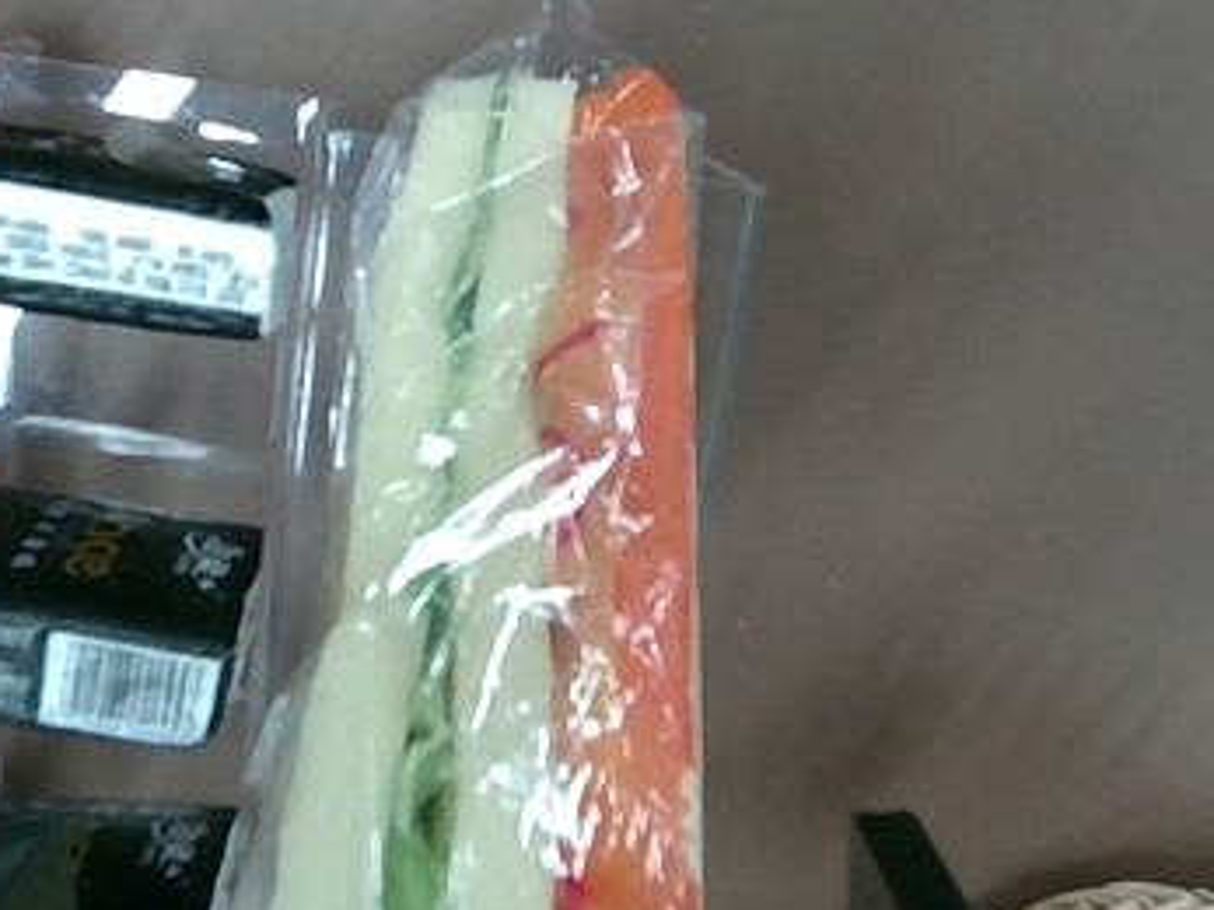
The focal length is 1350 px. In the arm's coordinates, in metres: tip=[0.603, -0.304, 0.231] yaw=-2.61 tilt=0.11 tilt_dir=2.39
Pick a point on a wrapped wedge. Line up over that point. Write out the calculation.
Wrapped wedge: at (505, 610)
Where the gripper would land: (474, 814)
Gap right in the image ≈ 0.005 m
Gap up in the image ≈ 0.018 m
Image right, in the arm's axes = (cos(yaw), sin(yaw)) = (cos(-2.61), sin(-2.61)) = (-0.862, -0.507)
Image up, in the arm's axes = (-sin(yaw), cos(yaw)) = (0.507, -0.862)
Move = gap right × image right + gap up × image up = 0.005 × (-0.862, -0.507) + 0.018 × (0.507, -0.862) = (0.005, -0.018) m
Goal = tip + move = (0.603, -0.304) + (0.005, -0.018) = (0.608, -0.322) m
Distance to move = √(0.005² + (-0.018)²) = 0.019 m
Lined up before moving (within 0.02 m)? 0.019 < 0.02, so yes
